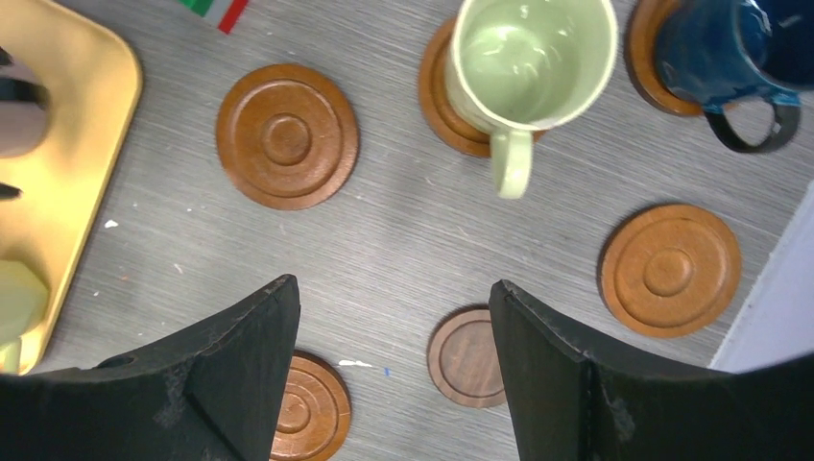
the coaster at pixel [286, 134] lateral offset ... left 9 cm
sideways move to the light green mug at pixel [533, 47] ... right 10 cm
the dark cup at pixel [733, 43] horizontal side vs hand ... right
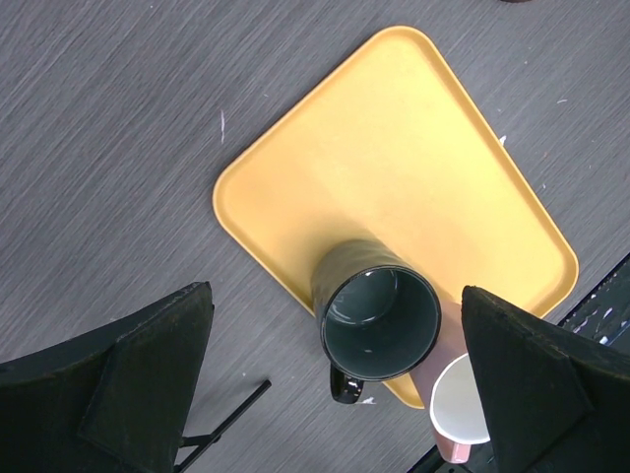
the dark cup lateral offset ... right 3 cm
